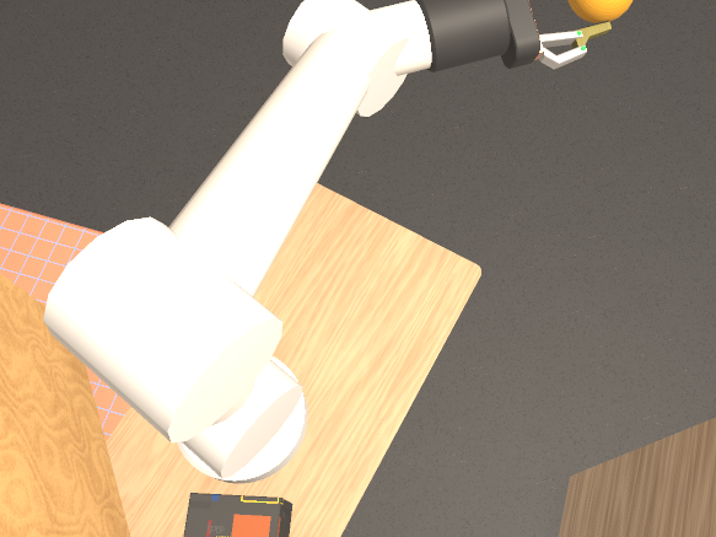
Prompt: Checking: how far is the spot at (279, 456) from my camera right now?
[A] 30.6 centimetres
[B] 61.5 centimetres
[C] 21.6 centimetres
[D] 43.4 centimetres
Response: [B]

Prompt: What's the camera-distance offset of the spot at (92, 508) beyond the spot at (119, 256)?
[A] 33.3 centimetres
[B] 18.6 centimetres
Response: [B]

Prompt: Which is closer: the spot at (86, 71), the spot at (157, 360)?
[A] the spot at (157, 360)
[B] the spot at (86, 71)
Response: [A]

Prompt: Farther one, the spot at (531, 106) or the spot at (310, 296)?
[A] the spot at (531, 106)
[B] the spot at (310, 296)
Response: [A]

